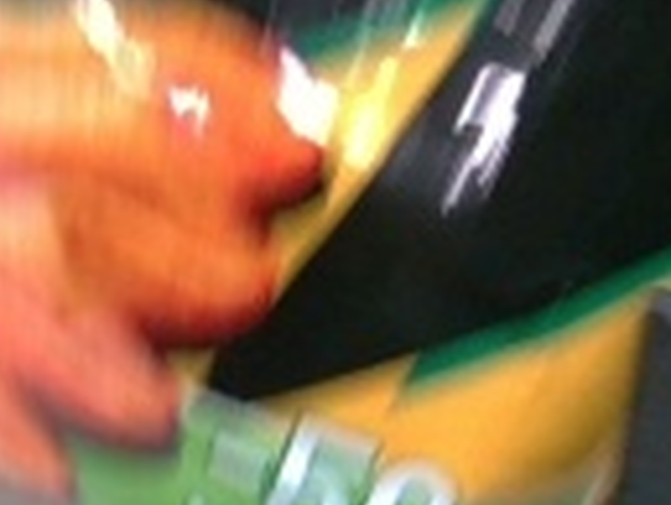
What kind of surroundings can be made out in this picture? It's a blurry close-up filled with shiny, colourful items, so the wider surroundings can't be made out.
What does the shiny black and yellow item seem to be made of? Glossy plastic, like packaging film
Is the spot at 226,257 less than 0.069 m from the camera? no
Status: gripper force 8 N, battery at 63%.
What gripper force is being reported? 8 N
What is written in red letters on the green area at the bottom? The lettering there is whitish, not red, and it's cut off.
